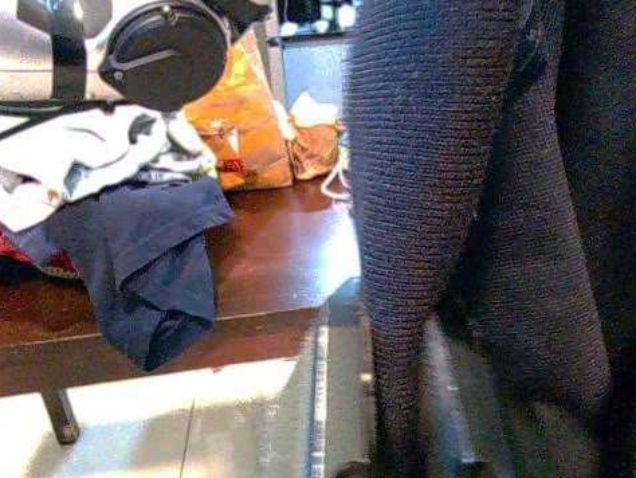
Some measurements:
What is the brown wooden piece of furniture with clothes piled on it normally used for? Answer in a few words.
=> Putting things on
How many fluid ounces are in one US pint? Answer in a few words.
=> 16 fluid ounces
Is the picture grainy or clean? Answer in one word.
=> Grainy
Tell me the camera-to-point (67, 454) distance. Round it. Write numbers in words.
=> One hundred twenty-four centimetres
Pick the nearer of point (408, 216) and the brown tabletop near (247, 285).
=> Point (408, 216)
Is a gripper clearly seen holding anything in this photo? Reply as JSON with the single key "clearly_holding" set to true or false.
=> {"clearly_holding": false}
